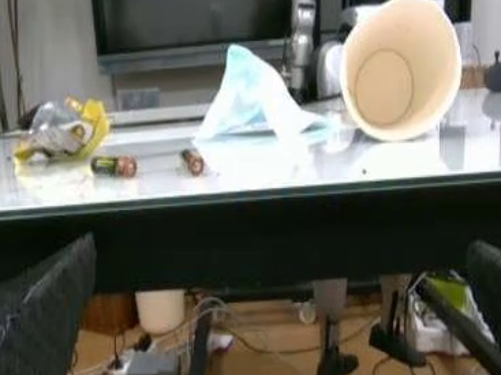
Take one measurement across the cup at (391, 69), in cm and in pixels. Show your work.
True span ~ 9.2 cm
Edge pixels: (340, 78), (460, 58)
Span in pixels = sqrt((460 - 340)**2 + (78 - 58)**2) = 122 px
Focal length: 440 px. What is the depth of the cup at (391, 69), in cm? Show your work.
Distance = focal length * true span / span in pixels = 440 * 9.2 / 122 = 33.2 cm
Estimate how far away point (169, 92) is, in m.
2.561
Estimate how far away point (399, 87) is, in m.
0.375
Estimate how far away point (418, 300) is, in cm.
188.6
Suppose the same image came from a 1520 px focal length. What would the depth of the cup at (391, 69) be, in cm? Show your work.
Distance = focal length * true span / span in pixels = 1520 * 9.2 / 122 = 114.6 cm
